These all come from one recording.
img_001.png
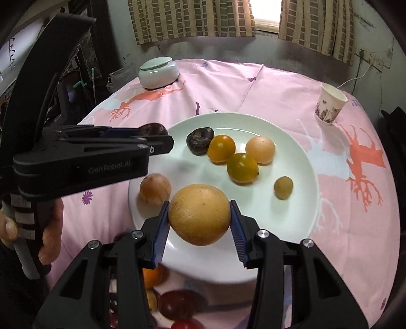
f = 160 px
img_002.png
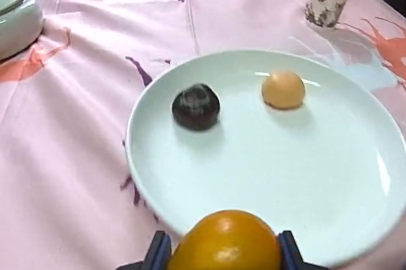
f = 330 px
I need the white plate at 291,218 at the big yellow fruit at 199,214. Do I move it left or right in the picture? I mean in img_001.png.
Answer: left
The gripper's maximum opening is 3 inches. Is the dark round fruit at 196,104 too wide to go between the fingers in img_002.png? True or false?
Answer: false
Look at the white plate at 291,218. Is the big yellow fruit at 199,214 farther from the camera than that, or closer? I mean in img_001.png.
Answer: closer
